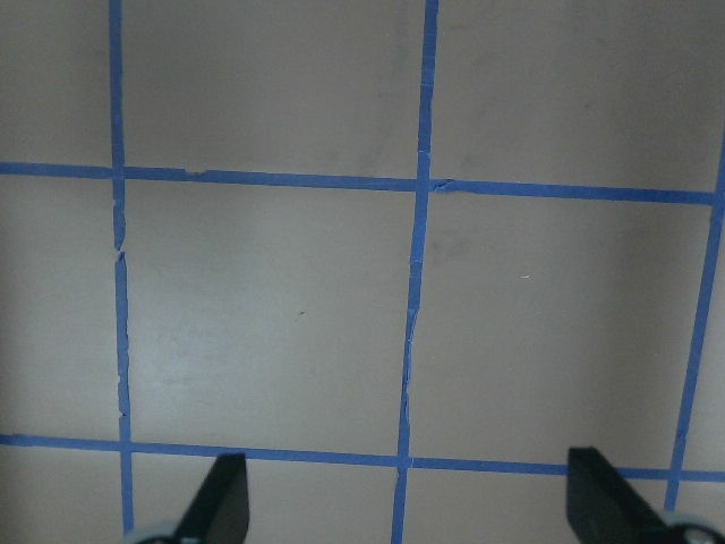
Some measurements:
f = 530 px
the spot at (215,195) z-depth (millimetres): 424
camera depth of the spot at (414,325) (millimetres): 439
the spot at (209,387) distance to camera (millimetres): 451
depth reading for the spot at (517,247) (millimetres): 427
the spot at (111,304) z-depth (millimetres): 440
